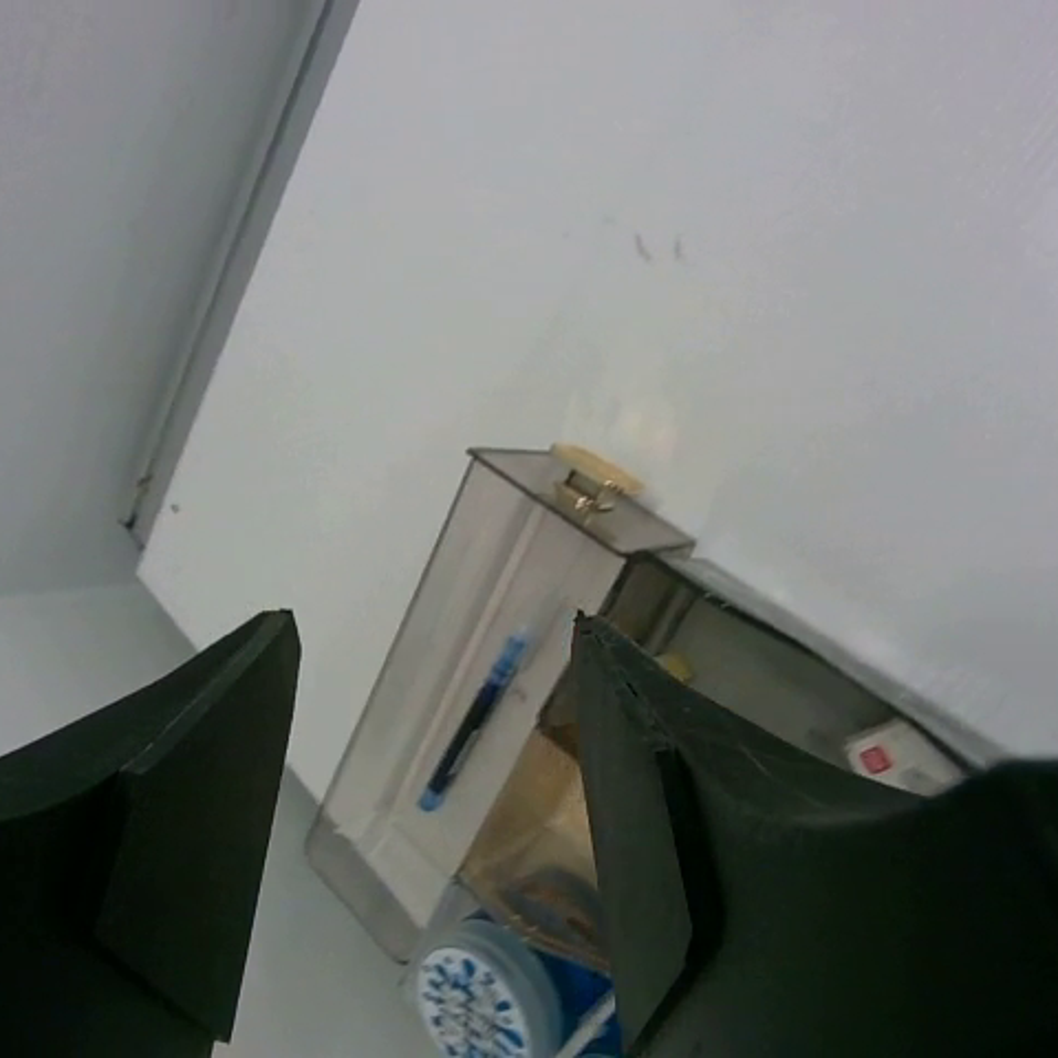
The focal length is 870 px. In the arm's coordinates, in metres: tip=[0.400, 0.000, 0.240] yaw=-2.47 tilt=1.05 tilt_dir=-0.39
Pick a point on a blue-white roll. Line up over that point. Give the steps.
Blue-white roll: pixel (474, 1003)
Where the gripper would land: (831, 570)
Gap right in the image ≈ -0.115 m
Gap up in the image ≈ -0.173 m
Image right, in the arm's axes = (cos(yaw), sin(yaw)) = (cos(-2.47), sin(-2.47)) = (-0.783, -0.622)
Image up, in the arm's axes = (-sin(yaw), cos(yaw)) = (0.622, -0.783)
Move = gap right · image right + gap up · image up = -0.115 · (-0.783, -0.622) + (-0.173) · (0.622, -0.783) = (-0.018, 0.207) m
New position = tip + move = (0.400, 0.000) + (-0.018, 0.207) = (0.382, 0.207) m
Length of the move = √((-0.018)² + 0.207²) = 0.208 m
Lined up to begin with (within 0.02 m)? 0.208 ≥ 0.02, so no
